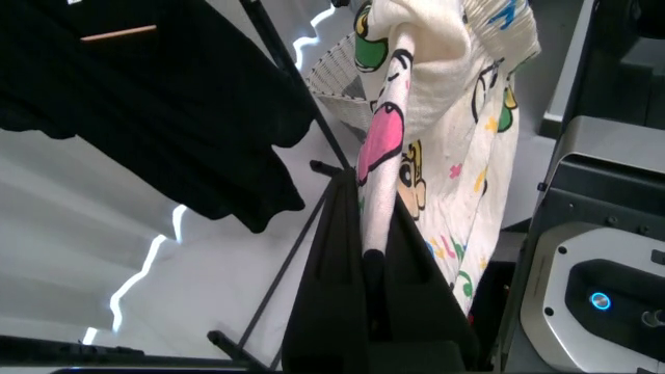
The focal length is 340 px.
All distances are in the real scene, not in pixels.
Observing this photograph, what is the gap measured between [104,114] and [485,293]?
2.716ft

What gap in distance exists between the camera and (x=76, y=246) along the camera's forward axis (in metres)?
1.158

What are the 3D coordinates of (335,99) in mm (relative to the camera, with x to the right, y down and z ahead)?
(18, -238, 896)

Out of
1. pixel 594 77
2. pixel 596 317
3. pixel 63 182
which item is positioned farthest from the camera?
pixel 63 182

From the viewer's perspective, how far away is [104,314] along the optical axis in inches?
51.79

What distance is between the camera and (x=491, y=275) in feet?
2.502

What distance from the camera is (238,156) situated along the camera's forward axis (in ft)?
2.238

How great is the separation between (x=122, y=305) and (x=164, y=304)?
0.206 meters

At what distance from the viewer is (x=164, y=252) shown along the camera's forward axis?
139.4 centimetres

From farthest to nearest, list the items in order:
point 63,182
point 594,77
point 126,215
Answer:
1. point 126,215
2. point 63,182
3. point 594,77

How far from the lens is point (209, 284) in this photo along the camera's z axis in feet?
4.141

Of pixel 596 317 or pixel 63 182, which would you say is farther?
pixel 63 182

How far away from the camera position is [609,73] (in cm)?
38.4

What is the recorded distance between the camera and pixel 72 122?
21.61 inches

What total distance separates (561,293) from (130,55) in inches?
23.59

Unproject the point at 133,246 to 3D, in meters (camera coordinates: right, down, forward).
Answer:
(-0.788, 0.234, 1.360)

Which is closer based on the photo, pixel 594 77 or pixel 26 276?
pixel 594 77

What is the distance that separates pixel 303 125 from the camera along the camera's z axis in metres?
0.643

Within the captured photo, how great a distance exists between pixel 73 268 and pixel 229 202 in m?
0.820

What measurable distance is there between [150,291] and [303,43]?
1348mm

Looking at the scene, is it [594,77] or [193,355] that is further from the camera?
[193,355]

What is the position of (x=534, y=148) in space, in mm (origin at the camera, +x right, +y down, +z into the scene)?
(668, -133, 1082)

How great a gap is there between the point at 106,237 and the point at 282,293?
695mm
